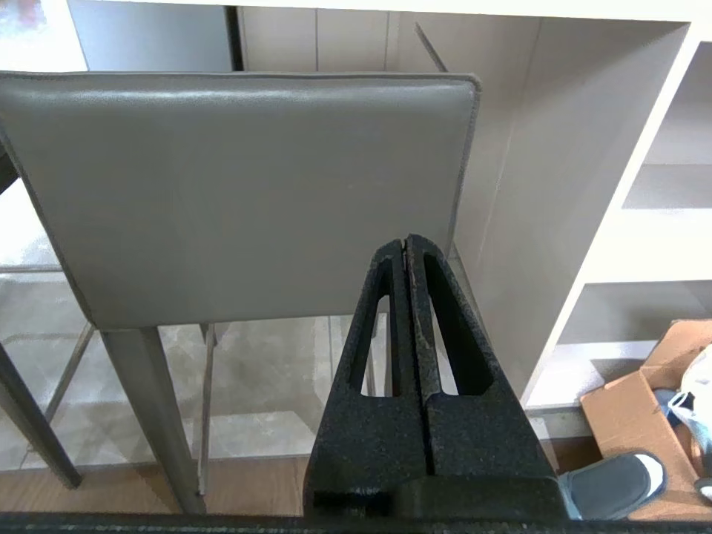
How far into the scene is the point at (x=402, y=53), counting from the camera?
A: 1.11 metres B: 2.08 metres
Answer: B
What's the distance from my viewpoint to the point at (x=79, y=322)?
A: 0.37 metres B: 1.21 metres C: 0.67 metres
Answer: B
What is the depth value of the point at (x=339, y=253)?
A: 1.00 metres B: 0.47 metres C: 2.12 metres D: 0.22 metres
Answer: B
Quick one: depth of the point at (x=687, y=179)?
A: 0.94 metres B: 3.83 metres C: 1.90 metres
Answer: A
